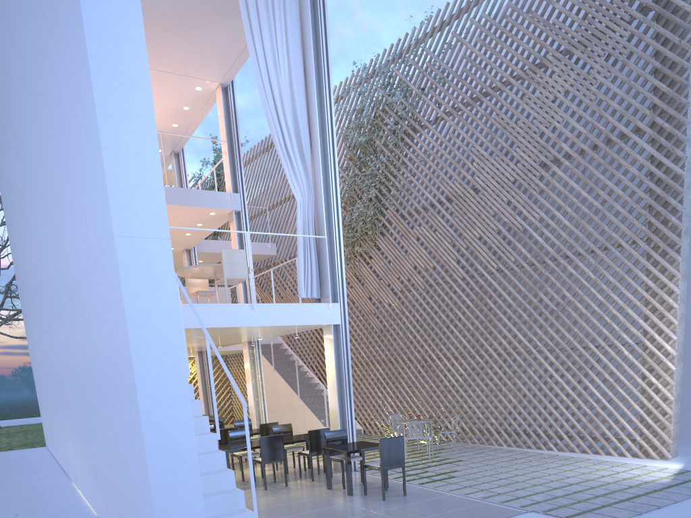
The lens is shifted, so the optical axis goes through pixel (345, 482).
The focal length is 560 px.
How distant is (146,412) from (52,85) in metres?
1.67

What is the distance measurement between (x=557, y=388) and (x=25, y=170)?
181 inches

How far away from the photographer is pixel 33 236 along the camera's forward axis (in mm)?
4523

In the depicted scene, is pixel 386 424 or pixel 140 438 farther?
pixel 386 424

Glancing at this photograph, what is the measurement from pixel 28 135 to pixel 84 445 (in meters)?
2.03

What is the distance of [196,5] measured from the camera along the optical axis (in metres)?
4.35

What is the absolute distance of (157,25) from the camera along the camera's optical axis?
4.56m

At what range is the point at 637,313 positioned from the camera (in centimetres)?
536

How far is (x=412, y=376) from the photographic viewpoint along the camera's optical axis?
20.9 feet

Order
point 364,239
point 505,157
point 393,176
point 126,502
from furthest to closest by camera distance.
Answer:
1. point 364,239
2. point 393,176
3. point 505,157
4. point 126,502

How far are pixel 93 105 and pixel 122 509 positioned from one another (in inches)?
67.0

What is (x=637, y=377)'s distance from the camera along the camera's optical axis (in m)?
4.40

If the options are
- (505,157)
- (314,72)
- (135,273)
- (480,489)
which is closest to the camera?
(135,273)

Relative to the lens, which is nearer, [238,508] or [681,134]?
[238,508]

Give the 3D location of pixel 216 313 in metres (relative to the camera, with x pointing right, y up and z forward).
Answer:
(-0.92, 1.21, 3.98)

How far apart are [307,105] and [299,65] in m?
0.26

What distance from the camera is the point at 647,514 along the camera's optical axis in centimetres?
300

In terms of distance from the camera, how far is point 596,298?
15.1 feet

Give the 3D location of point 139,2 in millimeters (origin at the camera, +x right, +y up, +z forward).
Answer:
(-682, 1589, 1837)

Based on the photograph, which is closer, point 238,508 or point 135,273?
point 135,273

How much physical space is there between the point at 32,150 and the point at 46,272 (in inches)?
31.3

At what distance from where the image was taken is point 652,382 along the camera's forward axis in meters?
4.31

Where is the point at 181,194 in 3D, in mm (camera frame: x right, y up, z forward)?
(-1617, 2843, 5486)
